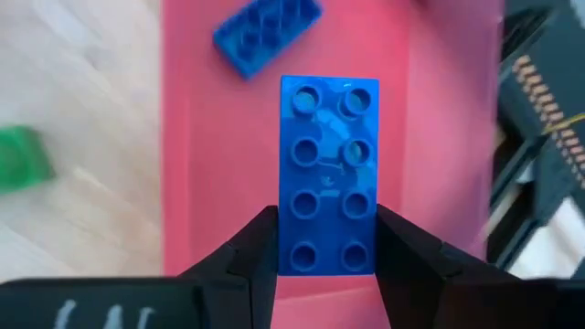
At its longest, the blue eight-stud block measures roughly 2.4 inches.
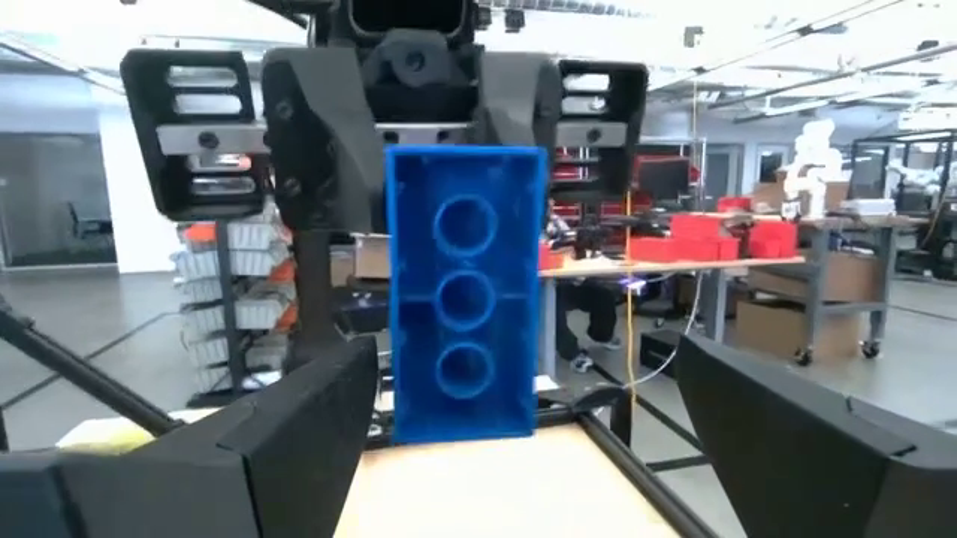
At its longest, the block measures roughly 2.6 inches.
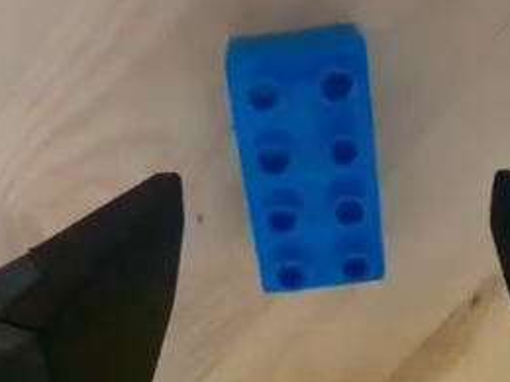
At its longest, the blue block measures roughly 2.5 inches.
